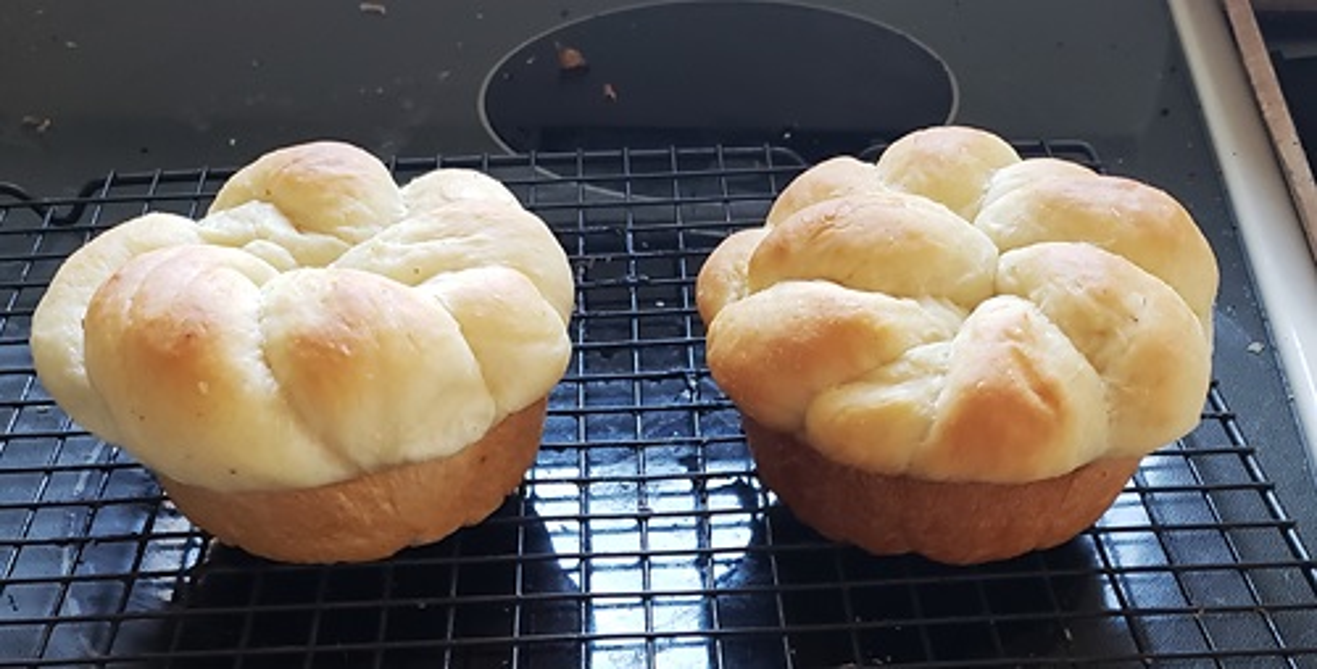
Operator: Quick one: depth of the surface at <1144, 356>?
Robot: 53.9 cm
Operator: Quick one: depth of the pale golden brioche bun seen at <317, 348>?
Robot: 53.0 cm
Operator: Quick one: depth of the surface at <1141, 219>?
Robot: 57.0 cm
Operator: Quick one: depth of the surface at <615, 414>?
Robot: 62.3 cm
Operator: Quick one: depth of the surface at <541, 177>?
Robot: 71.4 cm
